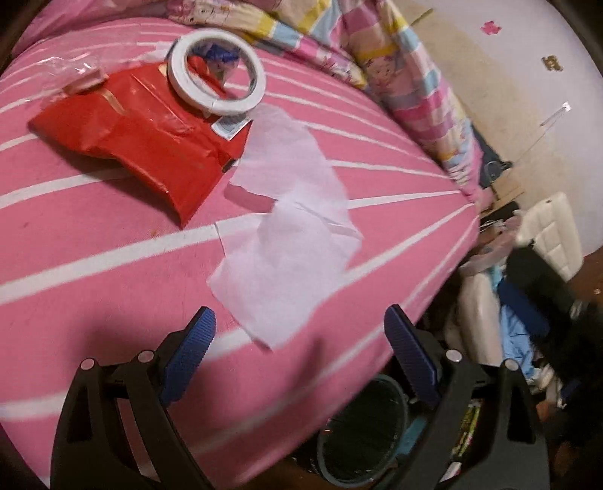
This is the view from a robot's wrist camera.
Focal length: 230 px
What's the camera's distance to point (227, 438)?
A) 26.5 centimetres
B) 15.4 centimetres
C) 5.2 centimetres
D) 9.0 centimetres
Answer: D
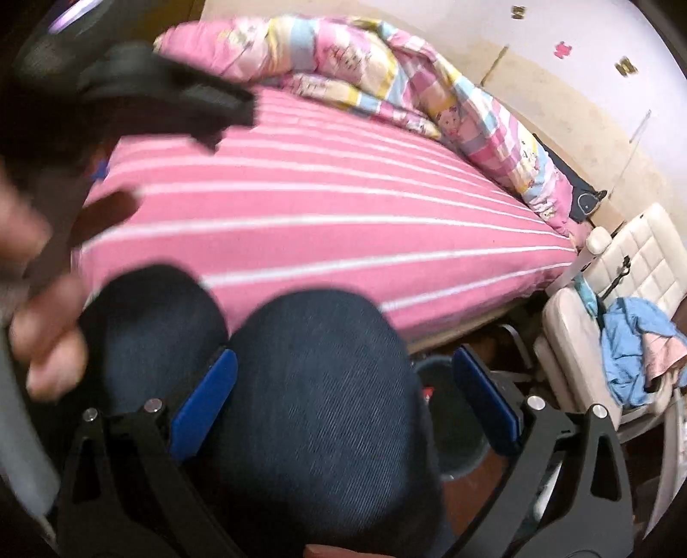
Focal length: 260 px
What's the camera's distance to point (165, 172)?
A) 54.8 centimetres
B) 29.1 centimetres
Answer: B
